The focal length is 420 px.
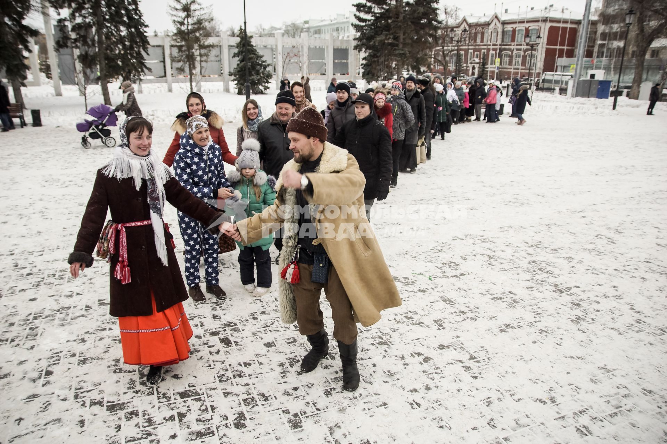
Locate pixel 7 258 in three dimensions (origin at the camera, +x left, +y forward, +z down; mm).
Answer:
(4159, 5348, 463)

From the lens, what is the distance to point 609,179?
31.3 feet

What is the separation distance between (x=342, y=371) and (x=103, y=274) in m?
3.39

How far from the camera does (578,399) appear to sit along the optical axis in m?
3.08

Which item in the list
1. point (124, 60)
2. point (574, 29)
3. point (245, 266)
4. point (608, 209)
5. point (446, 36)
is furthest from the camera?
point (574, 29)

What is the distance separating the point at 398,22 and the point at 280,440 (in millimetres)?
33671

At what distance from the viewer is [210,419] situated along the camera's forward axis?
9.50ft

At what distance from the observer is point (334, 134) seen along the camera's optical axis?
22.6ft

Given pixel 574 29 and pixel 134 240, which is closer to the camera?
pixel 134 240

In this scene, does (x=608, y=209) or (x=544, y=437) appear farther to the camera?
(x=608, y=209)

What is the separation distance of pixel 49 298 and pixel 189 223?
1.73m

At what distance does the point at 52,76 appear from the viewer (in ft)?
90.9

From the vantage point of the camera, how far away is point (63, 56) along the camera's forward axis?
33656mm

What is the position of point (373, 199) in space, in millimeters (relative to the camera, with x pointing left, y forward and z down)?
(-538, 5668, -308)

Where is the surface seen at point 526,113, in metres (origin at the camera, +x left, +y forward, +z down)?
(-10.55, 22.88, -5.91)

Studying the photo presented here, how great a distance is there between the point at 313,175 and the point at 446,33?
48.7 metres

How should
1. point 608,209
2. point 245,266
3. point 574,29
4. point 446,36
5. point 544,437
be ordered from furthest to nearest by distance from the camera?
1. point 574,29
2. point 446,36
3. point 608,209
4. point 245,266
5. point 544,437

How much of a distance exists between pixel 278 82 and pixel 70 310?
126ft

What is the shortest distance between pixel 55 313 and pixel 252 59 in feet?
100

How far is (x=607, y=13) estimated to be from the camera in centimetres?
3453

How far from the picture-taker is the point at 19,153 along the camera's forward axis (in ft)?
37.7

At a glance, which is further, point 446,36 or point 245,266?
point 446,36

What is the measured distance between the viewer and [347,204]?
2.74 metres
